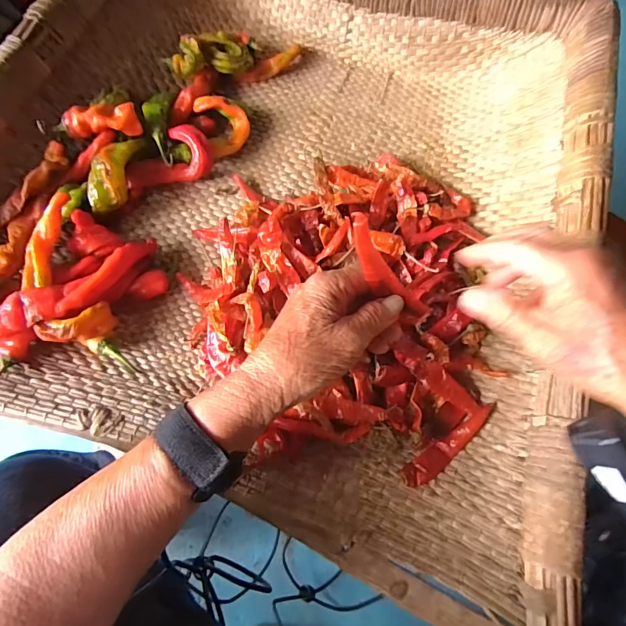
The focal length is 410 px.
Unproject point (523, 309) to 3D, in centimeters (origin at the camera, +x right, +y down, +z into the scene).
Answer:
(12.8, -0.2, 24.9)

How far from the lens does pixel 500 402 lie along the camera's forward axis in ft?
1.189

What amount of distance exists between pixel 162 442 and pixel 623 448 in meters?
0.268

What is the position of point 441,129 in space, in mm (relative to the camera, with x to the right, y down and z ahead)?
(167, -238, 527)

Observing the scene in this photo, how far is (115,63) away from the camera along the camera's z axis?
1.522ft

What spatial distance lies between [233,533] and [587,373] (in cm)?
61.2

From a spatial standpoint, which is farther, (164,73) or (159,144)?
(164,73)

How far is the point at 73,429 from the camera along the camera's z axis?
33.1cm

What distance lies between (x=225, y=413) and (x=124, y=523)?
74 millimetres

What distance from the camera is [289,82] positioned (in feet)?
1.783

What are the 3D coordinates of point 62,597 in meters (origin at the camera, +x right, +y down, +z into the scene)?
(-0.121, 0.137, 0.197)

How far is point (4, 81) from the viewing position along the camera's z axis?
381mm

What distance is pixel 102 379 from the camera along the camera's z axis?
0.359 m

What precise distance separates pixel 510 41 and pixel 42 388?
2.086 ft

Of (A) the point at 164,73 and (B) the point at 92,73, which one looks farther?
(A) the point at 164,73

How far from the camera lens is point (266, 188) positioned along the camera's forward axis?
46.1 centimetres

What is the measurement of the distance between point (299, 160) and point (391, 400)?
0.296 metres

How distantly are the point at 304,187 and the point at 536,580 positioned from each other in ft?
1.356

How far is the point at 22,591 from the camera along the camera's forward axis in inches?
7.54

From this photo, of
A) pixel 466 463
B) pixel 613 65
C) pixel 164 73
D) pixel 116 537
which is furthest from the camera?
pixel 164 73

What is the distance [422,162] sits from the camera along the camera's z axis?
500mm

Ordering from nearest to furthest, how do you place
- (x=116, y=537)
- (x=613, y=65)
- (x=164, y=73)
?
1. (x=116, y=537)
2. (x=613, y=65)
3. (x=164, y=73)
